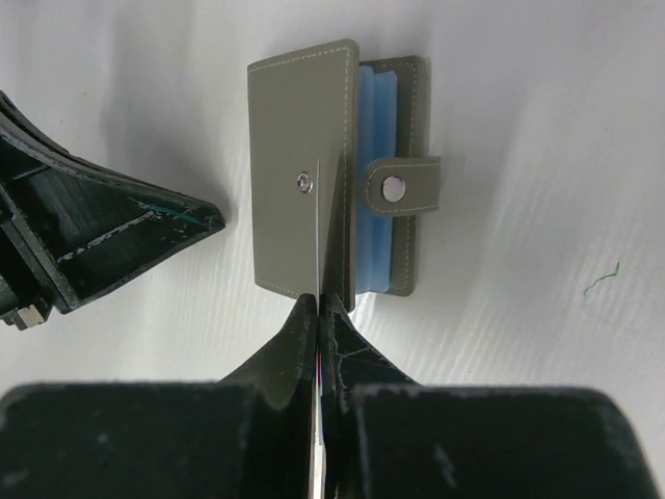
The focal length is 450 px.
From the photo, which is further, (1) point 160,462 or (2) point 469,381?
(2) point 469,381

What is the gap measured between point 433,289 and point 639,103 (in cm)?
10.6

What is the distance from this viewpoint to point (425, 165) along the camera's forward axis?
6.81 inches

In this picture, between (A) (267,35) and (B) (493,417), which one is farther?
(A) (267,35)

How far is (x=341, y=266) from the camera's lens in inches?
6.50

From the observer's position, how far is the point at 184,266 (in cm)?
26.8

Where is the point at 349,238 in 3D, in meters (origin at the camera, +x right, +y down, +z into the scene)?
(0.006, -0.004, 0.166)

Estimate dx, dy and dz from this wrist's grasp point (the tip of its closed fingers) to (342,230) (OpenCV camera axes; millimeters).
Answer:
(8, -24, 17)

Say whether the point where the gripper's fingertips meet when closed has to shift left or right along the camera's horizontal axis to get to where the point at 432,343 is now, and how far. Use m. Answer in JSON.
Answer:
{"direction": "right", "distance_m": 0.052}

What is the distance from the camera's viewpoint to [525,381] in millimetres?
198

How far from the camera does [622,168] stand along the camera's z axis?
17.1 centimetres

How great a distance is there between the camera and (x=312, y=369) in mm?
85

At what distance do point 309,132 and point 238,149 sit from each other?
0.234 feet

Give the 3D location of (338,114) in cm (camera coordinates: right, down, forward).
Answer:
(0.2, -5.1, 16.9)

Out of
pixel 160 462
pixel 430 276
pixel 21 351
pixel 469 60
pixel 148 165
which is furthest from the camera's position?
pixel 21 351

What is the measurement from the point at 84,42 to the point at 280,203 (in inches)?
7.21

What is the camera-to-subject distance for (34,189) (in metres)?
0.193

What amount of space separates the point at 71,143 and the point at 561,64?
0.286 meters

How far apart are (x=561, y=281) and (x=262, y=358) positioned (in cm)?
14.5

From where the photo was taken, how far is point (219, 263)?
0.841 ft

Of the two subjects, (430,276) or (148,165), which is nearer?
(430,276)

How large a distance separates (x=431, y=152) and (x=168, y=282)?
17.5cm

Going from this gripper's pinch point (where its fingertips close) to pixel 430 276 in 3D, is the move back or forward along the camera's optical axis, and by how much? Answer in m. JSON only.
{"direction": "forward", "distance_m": 0.058}

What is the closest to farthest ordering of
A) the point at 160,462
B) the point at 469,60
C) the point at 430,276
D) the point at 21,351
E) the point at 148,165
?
the point at 160,462, the point at 469,60, the point at 430,276, the point at 148,165, the point at 21,351

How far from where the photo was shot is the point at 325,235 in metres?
0.171

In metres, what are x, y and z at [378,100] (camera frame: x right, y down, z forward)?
(0.019, -0.061, 0.185)

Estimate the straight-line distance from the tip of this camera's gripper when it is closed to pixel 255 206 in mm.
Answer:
81
